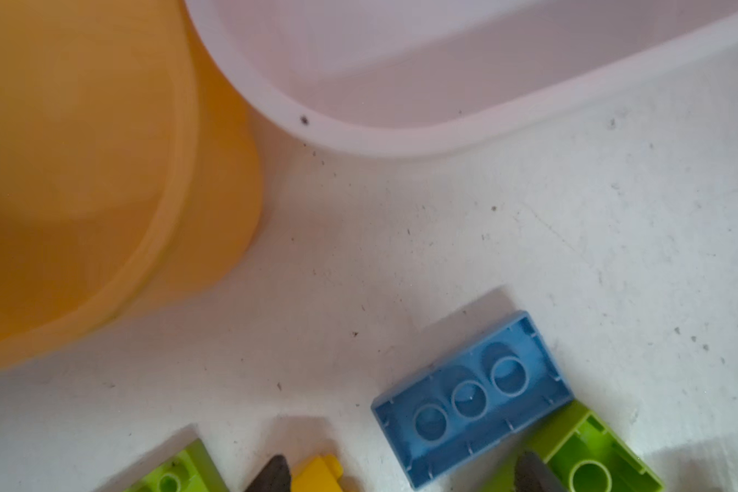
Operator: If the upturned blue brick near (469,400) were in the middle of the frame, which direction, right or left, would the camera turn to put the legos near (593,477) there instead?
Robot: right
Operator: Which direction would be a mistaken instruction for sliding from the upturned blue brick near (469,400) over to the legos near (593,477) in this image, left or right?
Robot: left
